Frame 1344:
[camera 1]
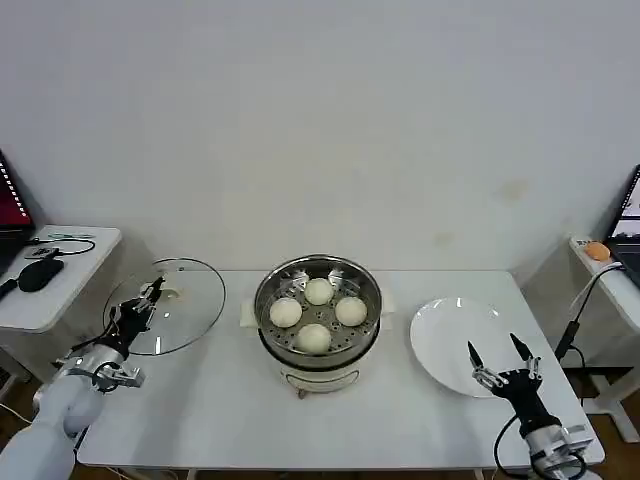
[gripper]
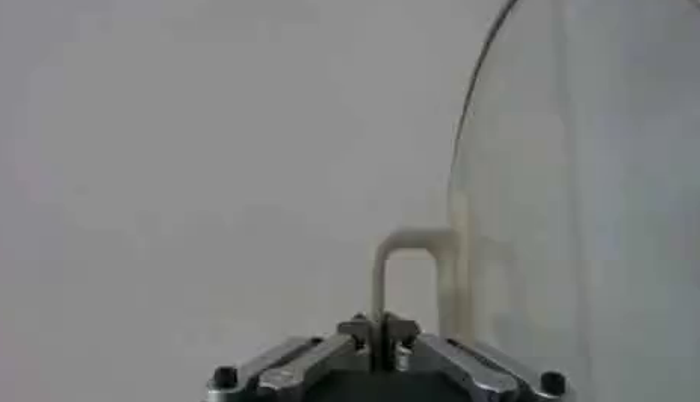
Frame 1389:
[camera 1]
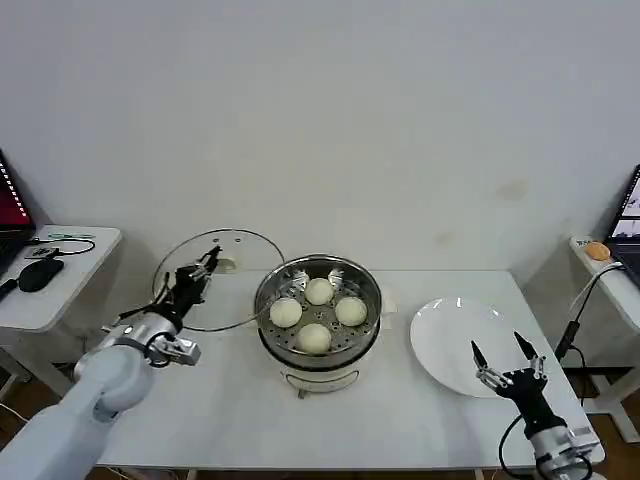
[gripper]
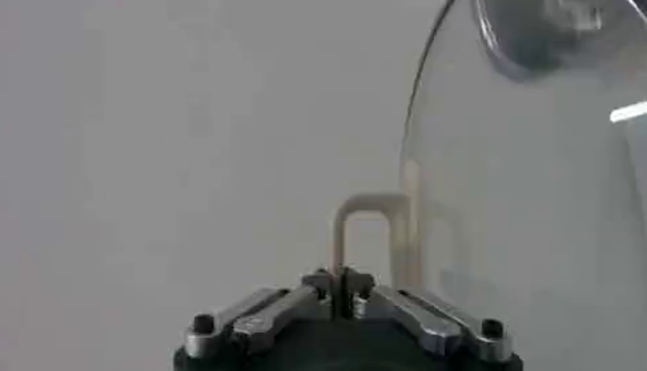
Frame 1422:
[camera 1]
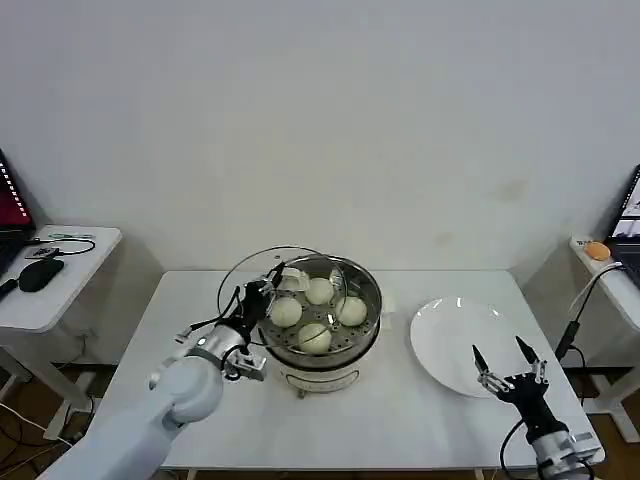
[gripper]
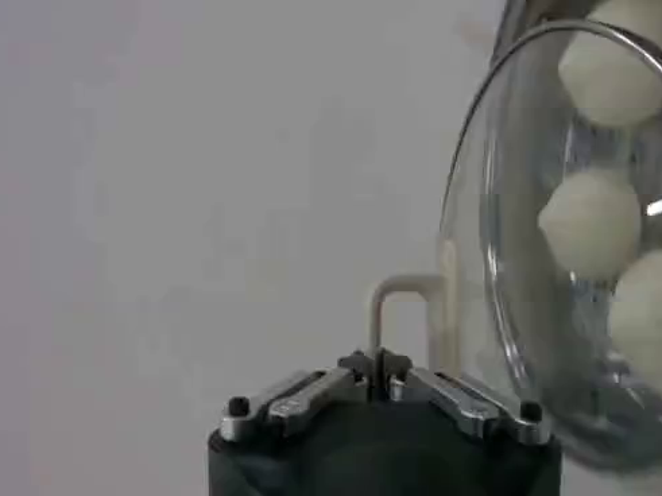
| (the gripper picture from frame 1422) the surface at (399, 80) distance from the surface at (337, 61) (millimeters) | 89 |
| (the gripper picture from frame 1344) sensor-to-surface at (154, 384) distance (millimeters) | 489 |
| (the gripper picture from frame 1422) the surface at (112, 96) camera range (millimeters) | 605 |
